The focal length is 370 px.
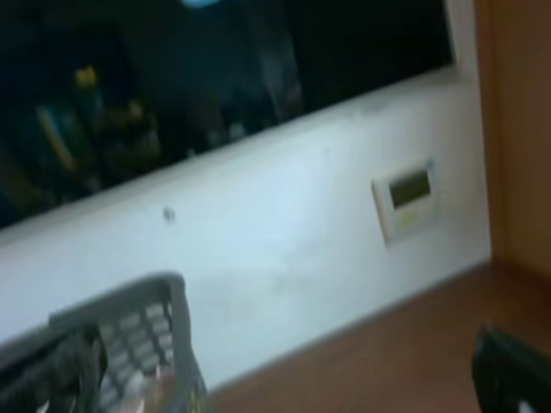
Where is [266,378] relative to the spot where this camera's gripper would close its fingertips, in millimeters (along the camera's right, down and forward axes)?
(-18, 269, 564)

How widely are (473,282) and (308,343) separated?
0.342 metres

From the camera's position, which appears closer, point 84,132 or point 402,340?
point 84,132

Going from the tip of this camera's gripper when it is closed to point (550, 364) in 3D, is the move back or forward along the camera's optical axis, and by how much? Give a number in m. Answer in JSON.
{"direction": "back", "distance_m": 0.026}

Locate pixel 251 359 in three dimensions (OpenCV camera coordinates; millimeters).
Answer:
(-43, 284, 691)

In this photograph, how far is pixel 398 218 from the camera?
677 mm

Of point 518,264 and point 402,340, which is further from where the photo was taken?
point 518,264

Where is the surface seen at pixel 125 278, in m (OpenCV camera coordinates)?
(-0.237, 0.114, 0.599)

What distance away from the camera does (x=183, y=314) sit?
0.402m

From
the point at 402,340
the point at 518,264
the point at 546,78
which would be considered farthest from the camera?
the point at 518,264

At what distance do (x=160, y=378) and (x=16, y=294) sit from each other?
10.41 inches

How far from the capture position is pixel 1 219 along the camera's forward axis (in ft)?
1.881

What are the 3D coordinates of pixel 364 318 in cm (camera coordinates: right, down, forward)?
(17.3, 21.7, 71.7)

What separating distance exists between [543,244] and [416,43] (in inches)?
16.74

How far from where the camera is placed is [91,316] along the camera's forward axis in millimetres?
502

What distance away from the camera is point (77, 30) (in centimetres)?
53.9

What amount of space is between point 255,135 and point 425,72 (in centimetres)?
33.2

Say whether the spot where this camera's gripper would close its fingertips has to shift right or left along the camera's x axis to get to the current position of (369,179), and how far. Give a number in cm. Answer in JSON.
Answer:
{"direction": "right", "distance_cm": 16.2}

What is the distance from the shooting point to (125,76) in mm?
566

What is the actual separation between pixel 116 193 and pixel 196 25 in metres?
0.286

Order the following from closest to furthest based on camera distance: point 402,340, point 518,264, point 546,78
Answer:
point 546,78 < point 402,340 < point 518,264

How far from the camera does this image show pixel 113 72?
1.840 feet

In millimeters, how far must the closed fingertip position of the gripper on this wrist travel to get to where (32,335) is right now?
523

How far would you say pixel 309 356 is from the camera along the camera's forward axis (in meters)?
0.675

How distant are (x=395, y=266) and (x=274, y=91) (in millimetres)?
396

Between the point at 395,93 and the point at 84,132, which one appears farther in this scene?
the point at 395,93

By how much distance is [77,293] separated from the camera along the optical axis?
0.588m
